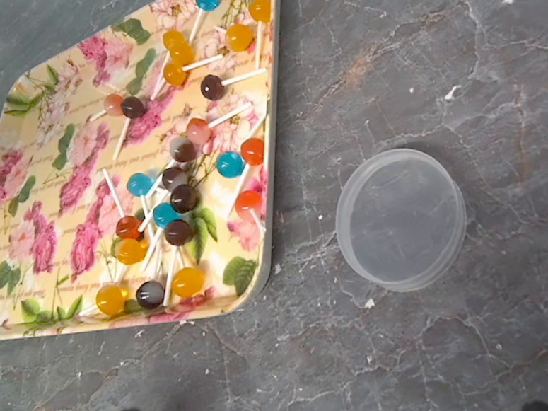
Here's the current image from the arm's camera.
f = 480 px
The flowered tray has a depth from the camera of 0.34 m.
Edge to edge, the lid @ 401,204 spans 0.06 m.
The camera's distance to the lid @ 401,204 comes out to 0.21 m.
